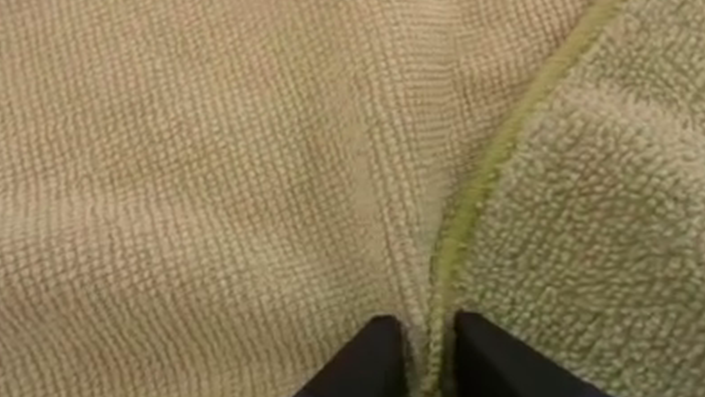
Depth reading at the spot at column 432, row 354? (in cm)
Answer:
10.1
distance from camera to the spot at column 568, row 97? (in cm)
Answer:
11.5
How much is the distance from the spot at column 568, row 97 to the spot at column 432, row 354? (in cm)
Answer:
5.8
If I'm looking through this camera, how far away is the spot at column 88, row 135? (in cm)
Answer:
12.2
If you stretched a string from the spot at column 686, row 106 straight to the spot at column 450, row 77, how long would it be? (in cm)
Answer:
4.8
